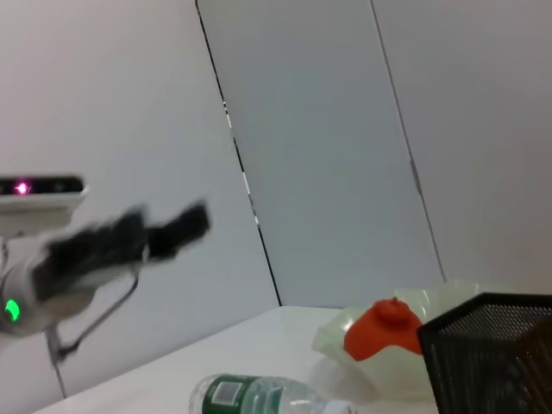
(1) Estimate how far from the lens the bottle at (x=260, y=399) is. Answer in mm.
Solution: 440 mm
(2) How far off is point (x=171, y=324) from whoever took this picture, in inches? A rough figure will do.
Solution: 36 in
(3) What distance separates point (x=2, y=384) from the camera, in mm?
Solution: 778 mm
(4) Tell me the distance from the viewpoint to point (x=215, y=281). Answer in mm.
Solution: 972 mm
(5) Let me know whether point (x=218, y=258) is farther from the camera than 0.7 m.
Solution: Yes
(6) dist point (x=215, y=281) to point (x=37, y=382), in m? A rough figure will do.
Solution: 0.33 m
